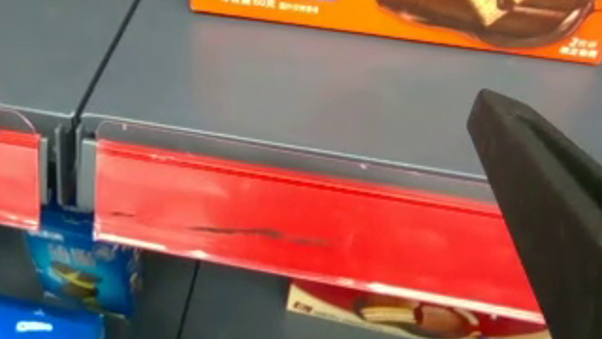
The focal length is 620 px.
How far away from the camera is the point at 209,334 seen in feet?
2.051

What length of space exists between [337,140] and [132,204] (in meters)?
0.084

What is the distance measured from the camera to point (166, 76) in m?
0.256

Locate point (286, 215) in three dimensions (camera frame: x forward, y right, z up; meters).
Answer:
(0.238, -0.006, -0.017)

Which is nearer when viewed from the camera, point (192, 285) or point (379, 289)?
point (379, 289)

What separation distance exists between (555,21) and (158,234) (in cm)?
19.1

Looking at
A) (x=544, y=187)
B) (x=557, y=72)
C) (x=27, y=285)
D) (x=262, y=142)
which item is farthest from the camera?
(x=27, y=285)

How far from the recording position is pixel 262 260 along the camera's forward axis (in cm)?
24.8

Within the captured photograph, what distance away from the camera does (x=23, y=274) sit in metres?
0.613

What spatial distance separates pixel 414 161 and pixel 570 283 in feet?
0.457

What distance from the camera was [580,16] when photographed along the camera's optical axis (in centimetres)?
27.7

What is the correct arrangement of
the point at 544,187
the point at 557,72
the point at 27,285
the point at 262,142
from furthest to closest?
the point at 27,285
the point at 557,72
the point at 262,142
the point at 544,187

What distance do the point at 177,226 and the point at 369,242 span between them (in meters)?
0.074

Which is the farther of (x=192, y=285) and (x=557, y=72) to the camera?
(x=192, y=285)

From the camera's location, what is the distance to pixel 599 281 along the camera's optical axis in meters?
0.092

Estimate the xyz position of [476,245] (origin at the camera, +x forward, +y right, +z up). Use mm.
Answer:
(240, 62, -27)

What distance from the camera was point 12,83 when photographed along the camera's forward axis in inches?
9.42

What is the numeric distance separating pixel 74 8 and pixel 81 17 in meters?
0.010

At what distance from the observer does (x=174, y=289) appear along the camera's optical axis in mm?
650

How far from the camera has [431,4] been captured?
0.278m

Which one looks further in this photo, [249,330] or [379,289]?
[249,330]

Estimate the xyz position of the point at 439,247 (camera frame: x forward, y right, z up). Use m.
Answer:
(0.241, 0.049, -0.028)
